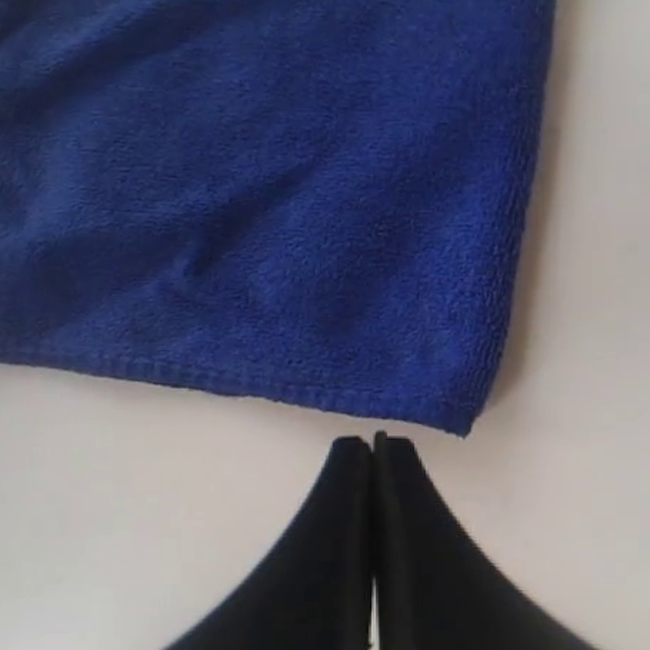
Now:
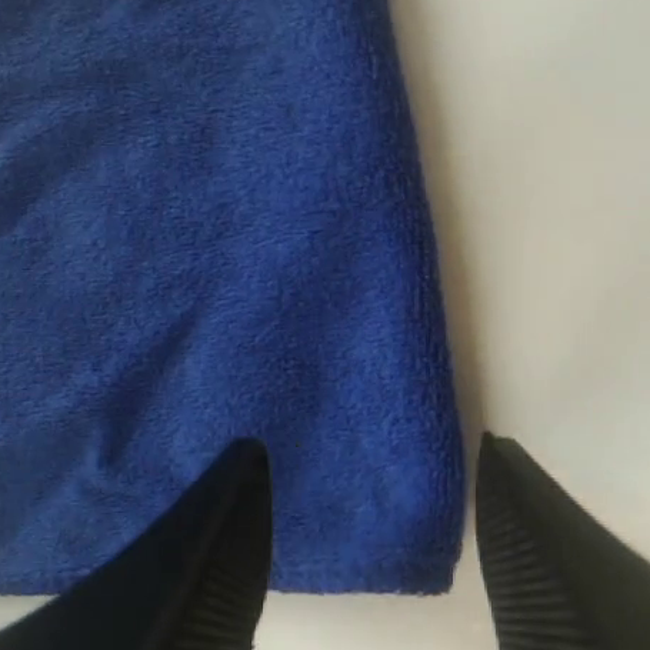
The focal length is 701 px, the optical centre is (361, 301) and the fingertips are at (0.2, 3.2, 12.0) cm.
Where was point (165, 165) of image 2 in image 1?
[325, 34]
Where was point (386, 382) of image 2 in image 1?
[462, 260]
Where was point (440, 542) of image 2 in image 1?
[473, 393]
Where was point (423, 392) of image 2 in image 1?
[492, 274]
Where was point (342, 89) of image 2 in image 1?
[505, 13]
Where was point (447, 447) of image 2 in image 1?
[498, 324]
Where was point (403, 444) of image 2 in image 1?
[461, 313]
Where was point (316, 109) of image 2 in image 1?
[477, 23]
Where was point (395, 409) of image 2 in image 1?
[463, 283]
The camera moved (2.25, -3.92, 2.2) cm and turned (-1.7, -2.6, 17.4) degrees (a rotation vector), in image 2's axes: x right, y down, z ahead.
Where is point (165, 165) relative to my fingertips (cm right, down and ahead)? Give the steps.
Same point in image 1: (325, 34)
Lens distortion: small
Without the rotation = (325, 34) rotated by (1.7, 2.6, -17.4) degrees = (274, 30)
Disparity in y = 30 − 165 = -135 px
Pixels from centre = 30 − 301 = -271 px
Depth = (focal length × move down − pixels from centre × move ahead) / disparity = (701 × (-3.92) − (-271) × 2.2) / (-135) = (-2747.92 − (-596.2)) / (-135) = -2151.72 / (-135) = 15.9 cm
Right of the camera = (x − centre x) × depth / focal length = (165 − 361) × 15.9 / 701 = -4.4 cm
Down from the camera = (y − centre y) × depth / focal length = (165 − 301) × 15.9 / 701 = -3.1 cm
Offset = (right, down, depth) − fingertips = (-4.4, -3.1, 15.9) − (0.2, 3.2, 12.0) = (-4.6, -6.3, 3.9) cm
Between the fingers? no
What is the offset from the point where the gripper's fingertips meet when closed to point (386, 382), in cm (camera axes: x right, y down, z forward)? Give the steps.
Same point in image 1: (462, 260)
Lens distortion: small
Without the rotation = (462, 260) rotated by (1.7, 2.6, -17.4) degrees = (474, 206)
Disparity in y = 206 − 382 = -176 px
Pixels from centre = 206 − 301 = -95 px
Depth = (focal length × move down − pixels from centre × move ahead) / disparity = (701 × (-3.92) − (-95) × 2.2) / (-176) = (-2747.92 − (-209)) / (-176) = -2538.92 / (-176) = 14.4 cm
Right of the camera = (x − centre x) × depth / focal length = (386 − 361) × 14.4 / 701 = 0.5 cm
Down from the camera = (y − centre y) × depth / focal length = (382 − 301) × 14.4 / 701 = 1.7 cm
Offset = (right, down, depth) − fingertips = (0.5, 1.7, 14.4) − (0.2, 3.2, 12.0) = (0.3, -1.5, 2.4) cm
Between the fingers? no
